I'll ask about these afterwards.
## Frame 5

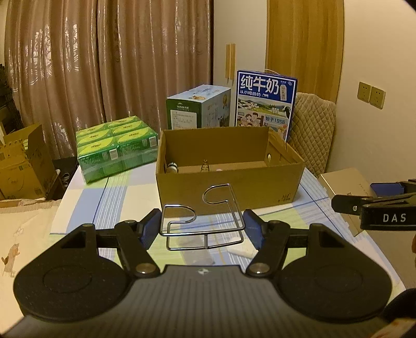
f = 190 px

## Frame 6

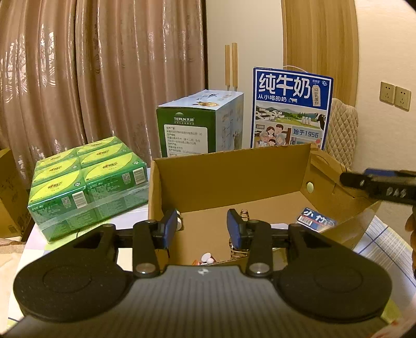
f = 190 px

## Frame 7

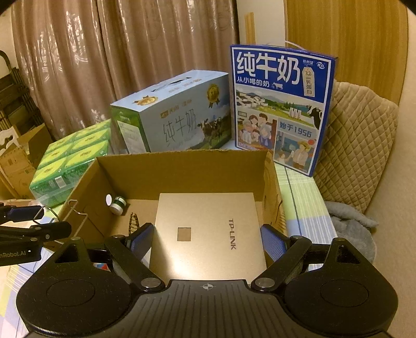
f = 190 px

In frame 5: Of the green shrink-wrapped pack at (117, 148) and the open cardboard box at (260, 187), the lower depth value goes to the open cardboard box.
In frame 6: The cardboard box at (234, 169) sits 357 mm from the camera.
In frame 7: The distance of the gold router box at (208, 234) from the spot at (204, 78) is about 389 mm.
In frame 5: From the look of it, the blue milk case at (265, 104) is 665 mm from the camera.
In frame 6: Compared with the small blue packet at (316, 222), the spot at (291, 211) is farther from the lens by 76 mm.
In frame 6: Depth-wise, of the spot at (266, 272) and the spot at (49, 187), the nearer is the spot at (266, 272).
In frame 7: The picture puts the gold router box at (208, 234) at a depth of 132 mm.
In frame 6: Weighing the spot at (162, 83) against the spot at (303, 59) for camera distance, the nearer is the spot at (303, 59).
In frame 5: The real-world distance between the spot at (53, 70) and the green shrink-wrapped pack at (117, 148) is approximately 1286 mm.
